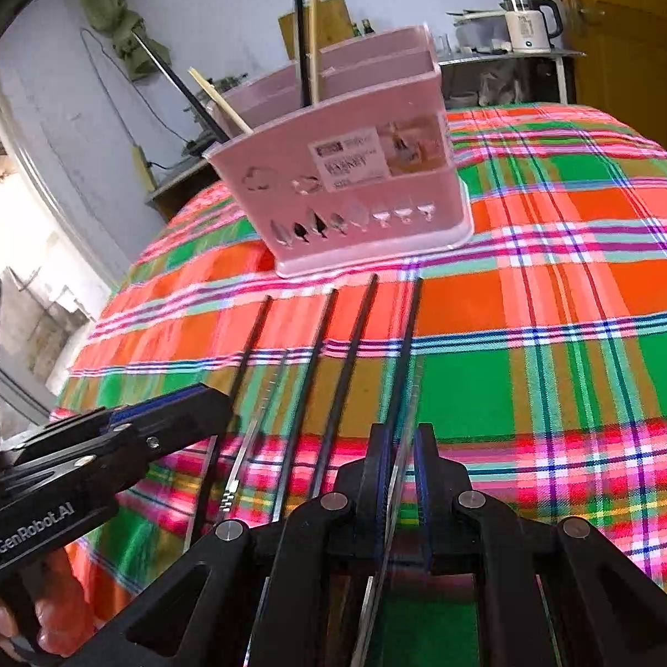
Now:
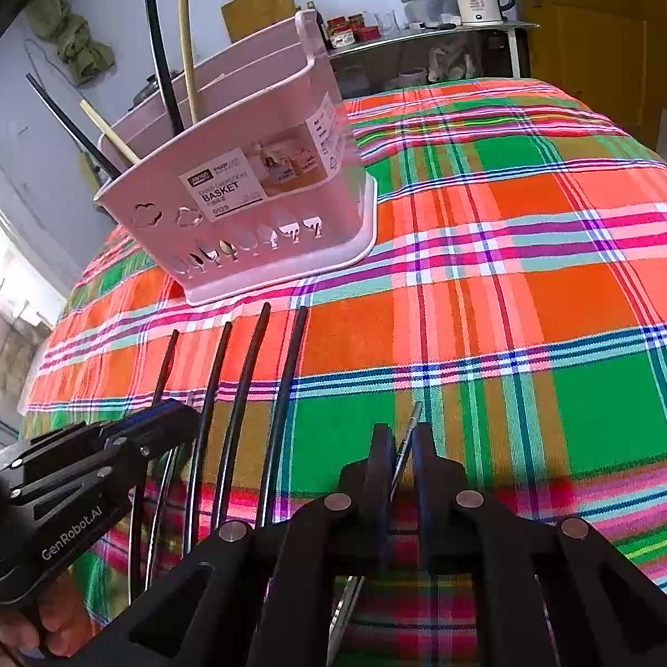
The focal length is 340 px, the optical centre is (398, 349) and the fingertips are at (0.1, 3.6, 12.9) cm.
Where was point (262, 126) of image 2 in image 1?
[400, 110]
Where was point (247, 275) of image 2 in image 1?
[351, 251]
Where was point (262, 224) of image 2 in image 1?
[379, 202]
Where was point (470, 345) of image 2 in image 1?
[570, 314]
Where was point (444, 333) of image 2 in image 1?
[548, 304]
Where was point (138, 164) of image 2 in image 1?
[263, 129]
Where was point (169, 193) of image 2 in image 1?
[289, 161]
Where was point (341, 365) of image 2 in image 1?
[456, 328]
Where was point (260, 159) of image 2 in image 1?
[392, 140]
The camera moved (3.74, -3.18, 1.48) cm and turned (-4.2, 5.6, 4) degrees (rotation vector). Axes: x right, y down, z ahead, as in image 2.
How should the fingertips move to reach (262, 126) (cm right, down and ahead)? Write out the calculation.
Same point in image 1: (400, 110)
Lens distortion: too large to triangulate
Estimated depth: about 11.4 cm
Right of the camera: about -5.9 cm
Down from the camera: about -9.6 cm
Offset = (right, down, depth) - fingertips = (-5.9, -9.6, 11.4) - (0.1, 3.6, 12.9) = (-6.0, -13.2, -1.5) cm
Between the fingers? no
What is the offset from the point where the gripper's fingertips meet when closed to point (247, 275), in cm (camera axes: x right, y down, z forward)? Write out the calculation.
Same point in image 1: (351, 251)
Lens distortion: too large to triangulate
Estimated depth: about 19.4 cm
Right of the camera: about -9.5 cm
Down from the camera: about -4.6 cm
Offset = (right, down, depth) - fingertips = (-9.5, -4.6, 19.4) - (0.1, 3.6, 12.9) = (-9.6, -8.2, 6.5) cm
Between the fingers? no
